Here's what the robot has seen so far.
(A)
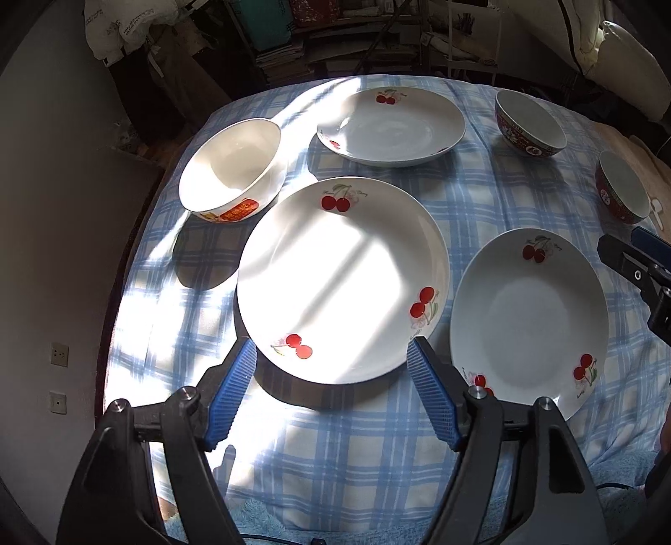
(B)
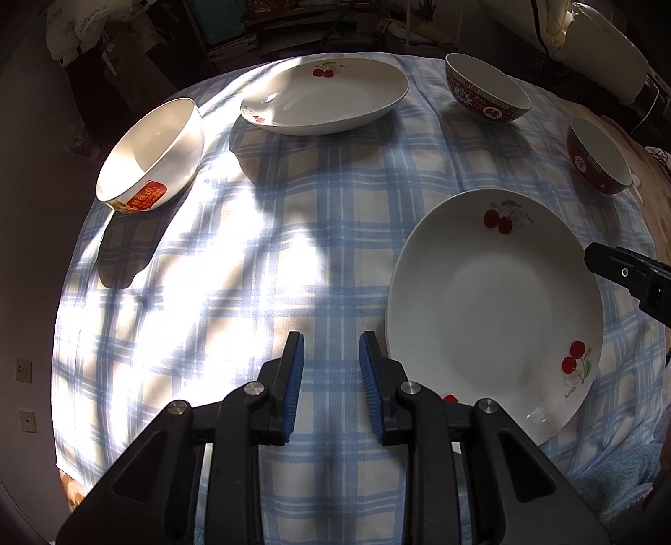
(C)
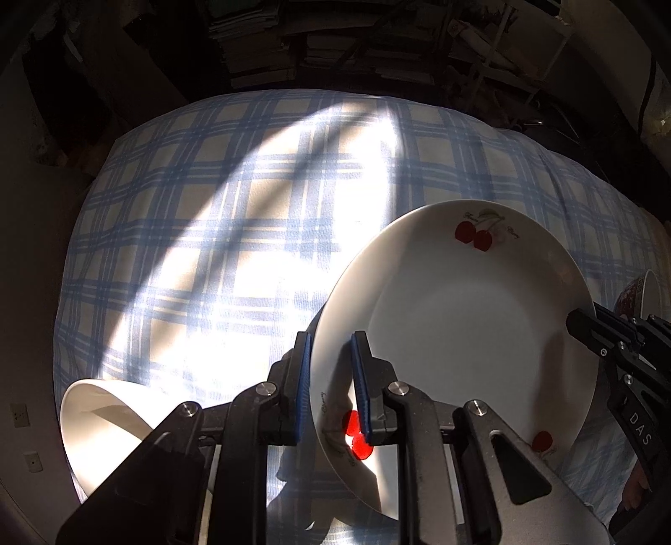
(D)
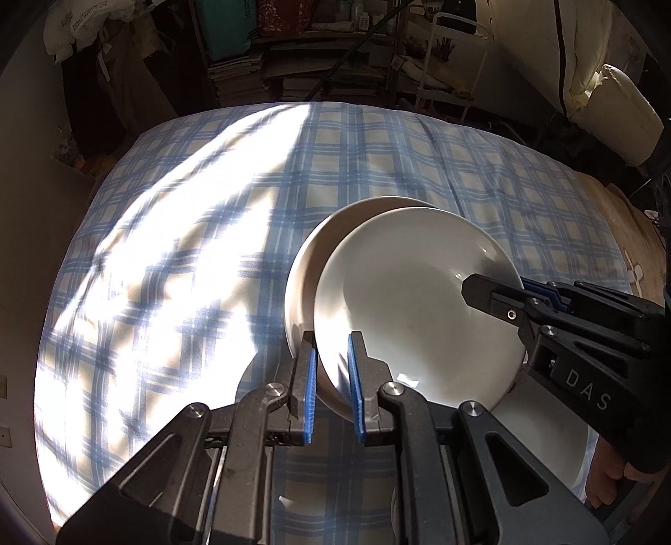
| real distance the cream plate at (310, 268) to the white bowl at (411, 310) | 0.063 meters |
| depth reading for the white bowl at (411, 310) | 0.145 meters |
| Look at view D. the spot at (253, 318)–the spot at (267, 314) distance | 0.011 meters |
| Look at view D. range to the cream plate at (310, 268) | 0.133 meters |
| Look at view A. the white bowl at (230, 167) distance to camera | 0.303 meters |
